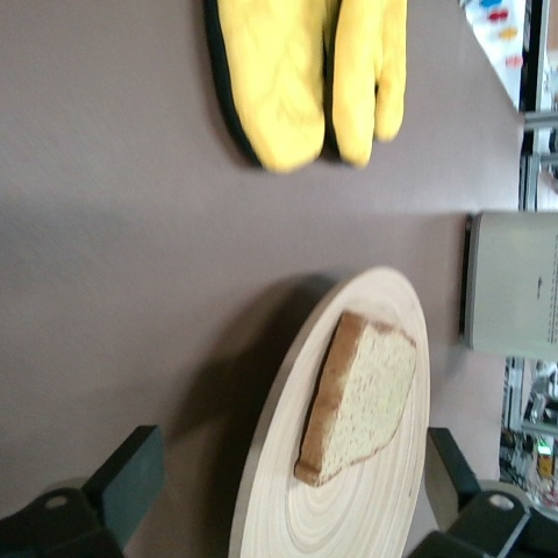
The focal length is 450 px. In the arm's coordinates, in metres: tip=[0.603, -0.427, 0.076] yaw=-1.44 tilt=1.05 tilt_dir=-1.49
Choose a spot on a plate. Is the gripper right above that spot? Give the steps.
Plate: at (342, 524)
Going straight down, the gripper lands at: (142, 411)
Gap right in the picture ≈ 0.162 m
Gap up in the picture ≈ -0.153 m
Picture right, in the arm's axes = (cos(yaw), sin(yaw)) = (cos(-1.44), sin(-1.44)) = (0.130, -0.991)
Picture up, in the arm's axes = (-sin(yaw), cos(yaw)) = (0.991, 0.130)
Move = gap right × picture right + gap up × picture up = 0.162 × (0.130, -0.991) + (-0.153) × (0.991, 0.130) = (-0.131, -0.180) m
New position = tip + move = (0.603, -0.427) + (-0.131, -0.180) = (0.472, -0.607) m
Distance to move = √((-0.131)² + (-0.180)²) = 0.223 m
Lined up (within 0.02 m)? 0.223 ≥ 0.02, so no
